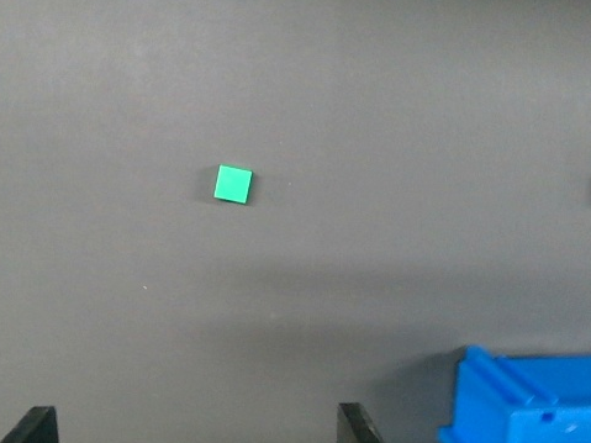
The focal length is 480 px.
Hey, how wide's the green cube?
1.5 in
